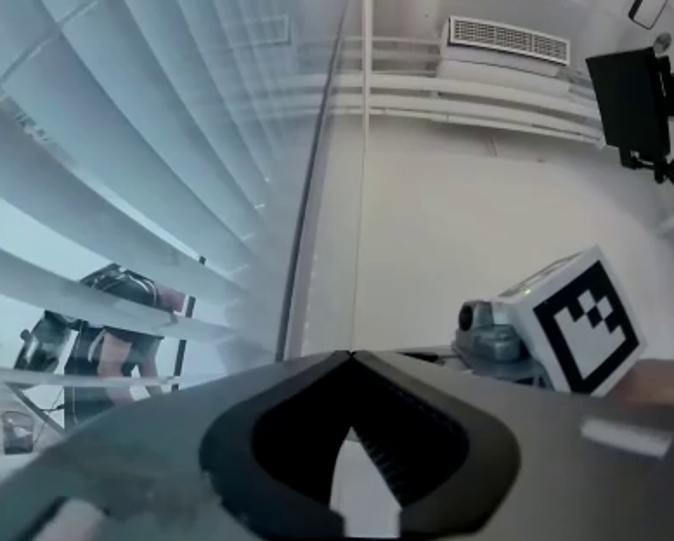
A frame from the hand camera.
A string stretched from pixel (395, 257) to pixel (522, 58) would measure 1.38 metres.
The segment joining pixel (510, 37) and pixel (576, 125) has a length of 0.83 metres.
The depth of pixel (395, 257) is 1.47 metres.
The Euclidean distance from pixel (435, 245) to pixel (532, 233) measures 0.68 metres.
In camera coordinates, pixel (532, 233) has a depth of 1.43 metres.
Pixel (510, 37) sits 0.87 metres from the camera.
